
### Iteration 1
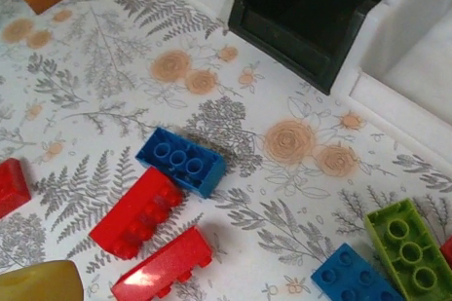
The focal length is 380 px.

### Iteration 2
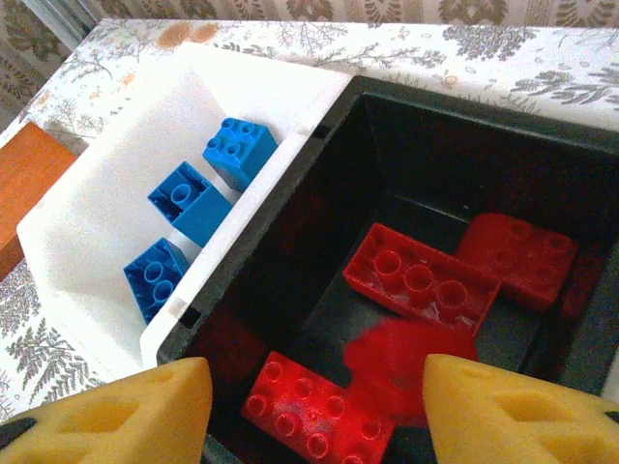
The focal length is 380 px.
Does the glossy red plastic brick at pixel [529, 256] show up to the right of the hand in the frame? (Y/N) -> Y.
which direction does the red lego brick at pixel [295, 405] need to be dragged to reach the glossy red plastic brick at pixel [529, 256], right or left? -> Right.
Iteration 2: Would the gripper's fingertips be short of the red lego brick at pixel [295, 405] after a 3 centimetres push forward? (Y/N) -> Y.
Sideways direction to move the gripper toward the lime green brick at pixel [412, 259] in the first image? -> Right.
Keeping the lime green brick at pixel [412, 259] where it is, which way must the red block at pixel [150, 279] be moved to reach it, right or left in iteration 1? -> Right.
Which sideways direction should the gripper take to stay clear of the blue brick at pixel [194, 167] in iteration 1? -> Right.
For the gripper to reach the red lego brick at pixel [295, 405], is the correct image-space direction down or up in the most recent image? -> Down.
